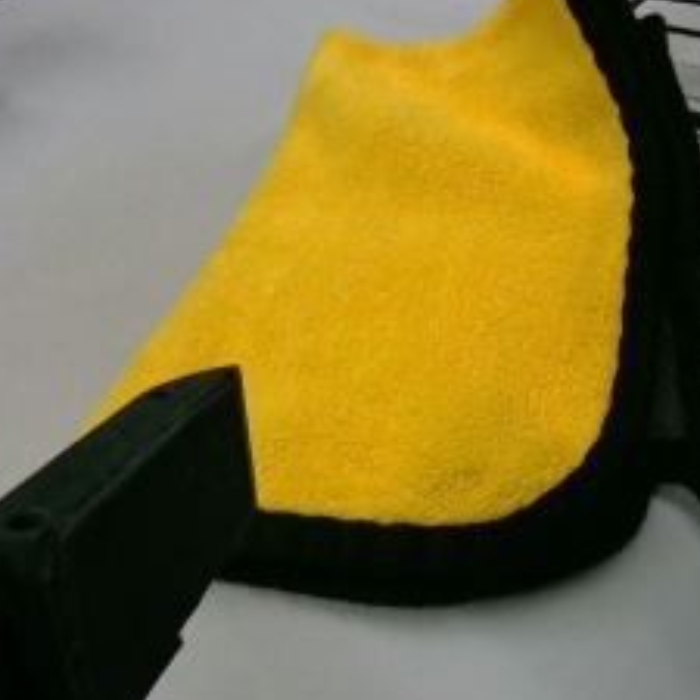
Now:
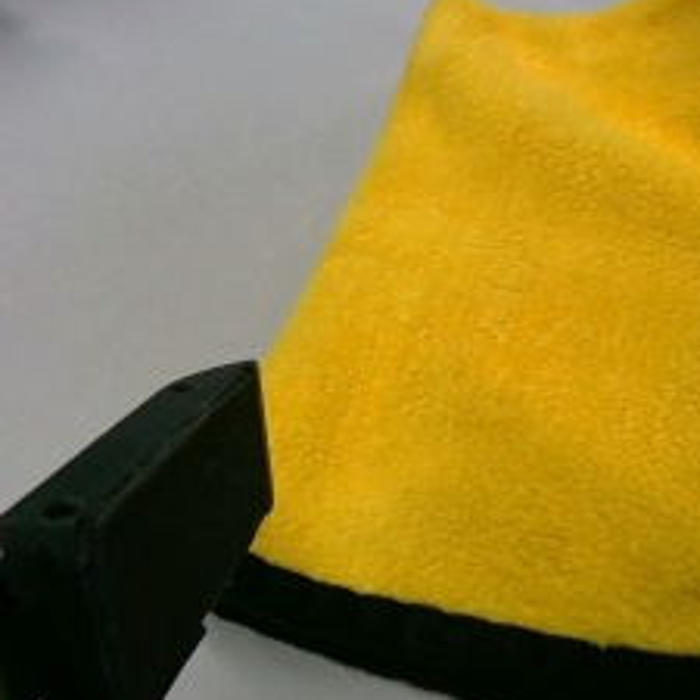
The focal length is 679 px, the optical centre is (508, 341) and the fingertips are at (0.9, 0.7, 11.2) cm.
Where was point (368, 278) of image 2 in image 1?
[245, 263]
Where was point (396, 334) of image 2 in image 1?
[260, 304]
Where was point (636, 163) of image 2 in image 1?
[471, 150]
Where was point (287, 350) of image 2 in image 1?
[168, 323]
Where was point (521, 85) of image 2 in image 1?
[386, 98]
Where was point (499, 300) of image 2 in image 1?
[350, 270]
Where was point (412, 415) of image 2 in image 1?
[265, 364]
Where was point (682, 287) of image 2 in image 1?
[501, 245]
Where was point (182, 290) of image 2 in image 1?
[104, 296]
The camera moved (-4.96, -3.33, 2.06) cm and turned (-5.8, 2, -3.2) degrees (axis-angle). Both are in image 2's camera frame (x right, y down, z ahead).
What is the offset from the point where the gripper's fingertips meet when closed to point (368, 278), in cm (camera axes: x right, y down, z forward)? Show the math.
In image 1: (245, 263)
Lens distortion: small
Corrected for the turn = (245, 263) rotated by (5.8, -2, 3.2) degrees = (219, 175)
Parallax in x = 219 − 368 = -149 px
Pixels from centre = 219 − 508 = -289 px
Depth = (focal length × move right − pixels from centre × move ahead) / parallax = (679 × (-4.96) − (-289) × 2.06) / (-149) = (-3367.84 − (-595.34)) / (-149) = -2772.5 / (-149) = 18.6 cm
Right of the camera = (x − centre x) × depth / focal length = (368 − 508) × 18.6 / 679 = -3.8 cm
Down from the camera = (y − centre y) × depth / focal length = (278 − 341) × 18.6 / 679 = -1.7 cm
From the fingertips = (right, down, depth) − fingertips = (-3.8, -1.7, 18.6) − (0.9, 0.7, 11.2) = (-4.7, -2.4, 7.4) cm
Between the fingers? no
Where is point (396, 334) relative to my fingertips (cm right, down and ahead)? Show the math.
In image 1: (260, 304)
Lens distortion: small
Corrected for the turn = (260, 304) rotated by (5.8, -2, 3.2) degrees = (234, 219)
Parallax in x = 234 − 396 = -162 px
Pixels from centre = 234 − 508 = -274 px
Depth = (focal length × move right − pixels from centre × move ahead) / parallax = (679 × (-4.96) − (-274) × 2.06) / (-162) = (-3367.84 − (-564.44)) / (-162) = -2803.4 / (-162) = 17.3 cm
Right of the camera = (x − centre x) × depth / focal length = (396 − 508) × 17.3 / 679 = -2.9 cm
Down from the camera = (y − centre y) × depth / focal length = (334 − 341) × 17.3 / 679 = -0.2 cm
From the fingertips = (right, down, depth) − fingertips = (-2.9, -0.2, 17.3) − (0.9, 0.7, 11.2) = (-3.8, -0.9, 6.1) cm
Between the fingers? no
